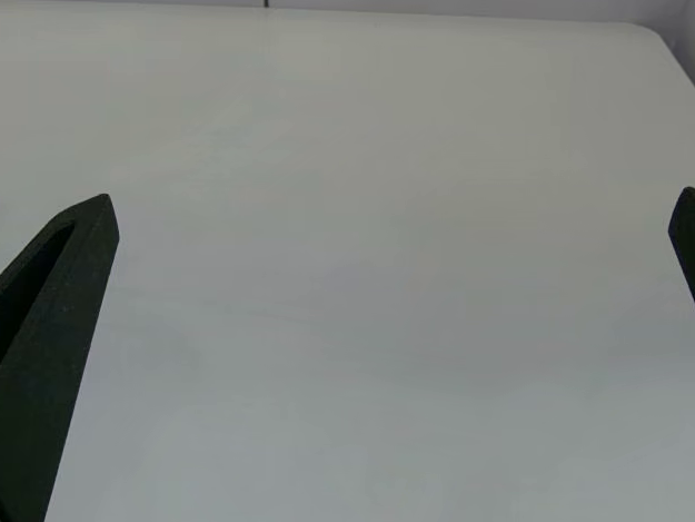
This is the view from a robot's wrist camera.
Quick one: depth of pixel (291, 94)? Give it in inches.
Its depth is about 20.8 inches.
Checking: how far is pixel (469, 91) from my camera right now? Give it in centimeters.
Depth: 53.9 centimeters.
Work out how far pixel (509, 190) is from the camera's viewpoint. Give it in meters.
0.442 meters from the camera.
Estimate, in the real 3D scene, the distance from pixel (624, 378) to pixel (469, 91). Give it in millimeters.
Close to 279 millimeters.
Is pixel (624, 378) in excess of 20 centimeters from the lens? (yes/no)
yes
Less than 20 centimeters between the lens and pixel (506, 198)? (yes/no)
no
